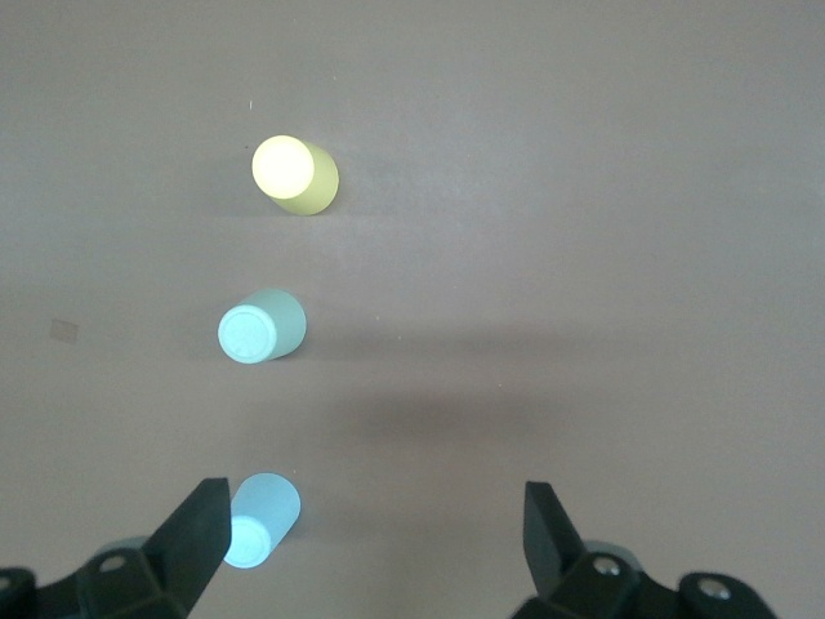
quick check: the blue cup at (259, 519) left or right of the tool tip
To reach the blue cup at (259, 519), the hand has to go left.
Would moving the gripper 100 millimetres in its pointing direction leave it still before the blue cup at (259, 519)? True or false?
true
